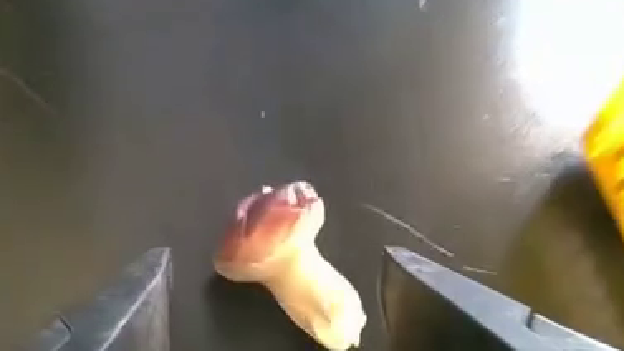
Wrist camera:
Question: Which is the more faraway one, the surface at (588, 222) or the surface at (15, 88)? Return JSON.
Answer: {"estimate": "surface at (588, 222)"}

Question: Which is the more faraway one, the surface at (197, 55) or the surface at (45, 143)? Return JSON.
Answer: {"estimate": "surface at (197, 55)"}

Question: Distance of the surface at (156, 176) from the lens (millimeters)? Return JSON.
Answer: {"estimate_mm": 132}

Question: Determine whether the surface at (206, 83) is located at a distance greater than 100 mm from the camera. Return JSON.
Answer: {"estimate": true}

